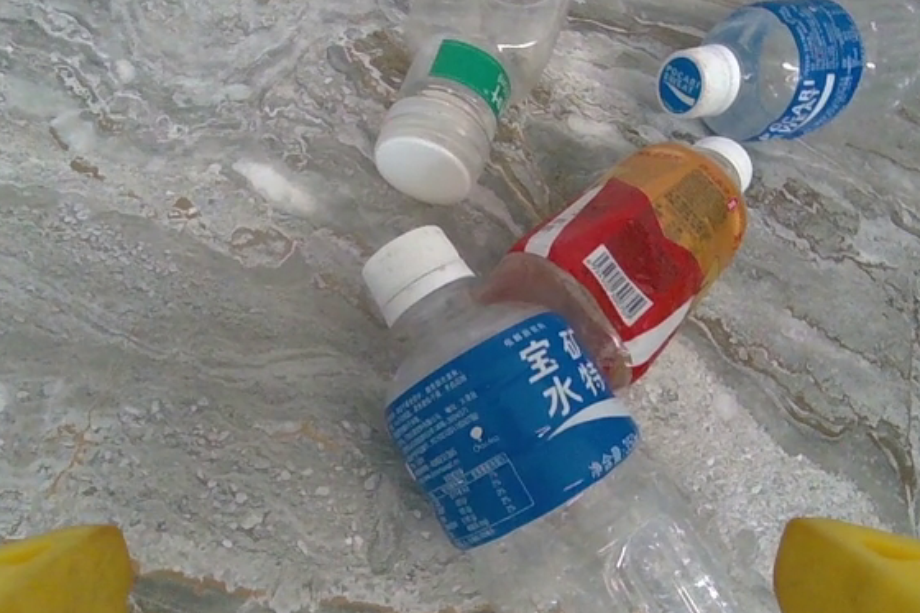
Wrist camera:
is the red-orange labelled bottle seen at x=638, y=250 too far away for the fingertips if they can only reach 30 cm? (yes/no)
no

For the red-orange labelled bottle seen at x=638, y=250 to reach the location of the blue-capped bottle seen at x=777, y=68, what distances along the camera's left/right, up/down and forward/back are needed? I need it in cm. No need to be exact.
right: 9 cm, up: 9 cm, forward: 8 cm

